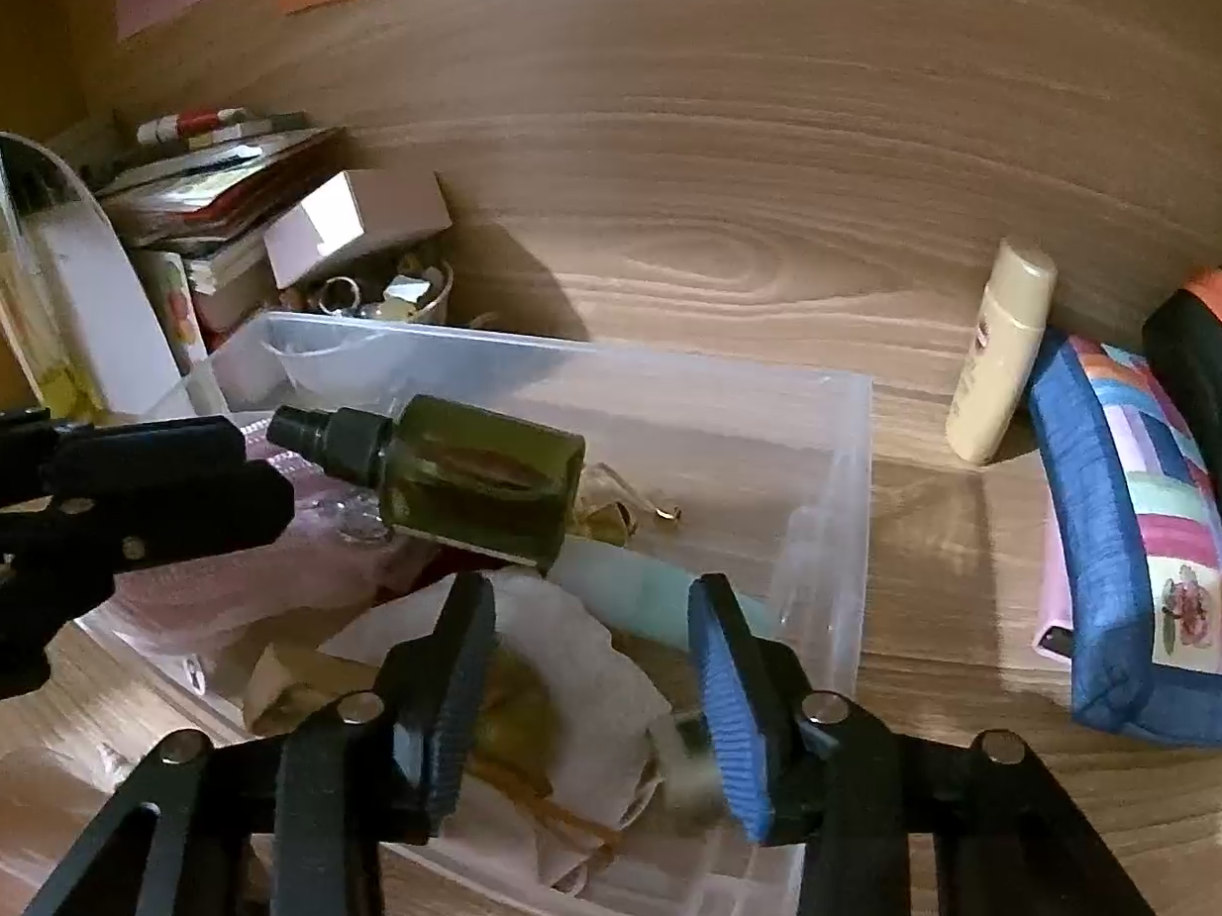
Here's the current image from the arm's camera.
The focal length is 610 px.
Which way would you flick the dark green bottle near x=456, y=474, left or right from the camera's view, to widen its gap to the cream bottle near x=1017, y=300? left
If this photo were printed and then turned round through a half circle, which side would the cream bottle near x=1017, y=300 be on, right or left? left
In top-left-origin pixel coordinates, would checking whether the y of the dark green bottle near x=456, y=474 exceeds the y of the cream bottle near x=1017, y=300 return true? yes
